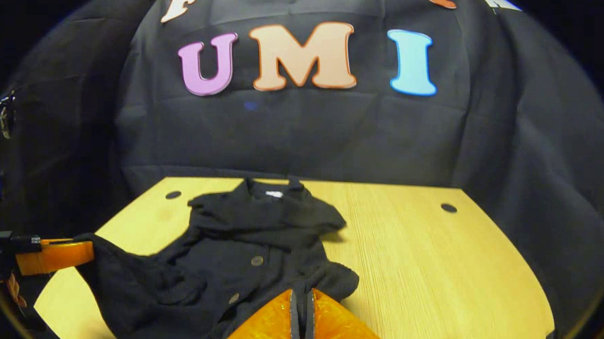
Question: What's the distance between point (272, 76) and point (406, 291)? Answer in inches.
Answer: 31.1 in.

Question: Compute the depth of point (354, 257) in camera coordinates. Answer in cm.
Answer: 34.7 cm.

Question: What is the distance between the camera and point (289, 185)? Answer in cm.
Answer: 59.1 cm.

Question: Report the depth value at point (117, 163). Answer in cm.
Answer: 91.8 cm.

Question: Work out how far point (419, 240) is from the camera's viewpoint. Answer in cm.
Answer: 38.9 cm.

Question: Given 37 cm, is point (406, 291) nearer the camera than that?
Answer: Yes.

